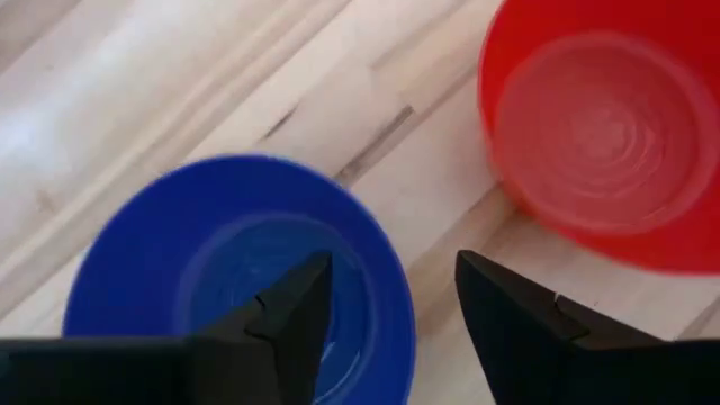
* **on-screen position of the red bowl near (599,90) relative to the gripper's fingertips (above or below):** above
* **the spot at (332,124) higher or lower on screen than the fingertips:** higher
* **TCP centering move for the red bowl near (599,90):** 3.8 in to the right; 1.9 in up
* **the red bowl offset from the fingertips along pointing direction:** 3.0 in
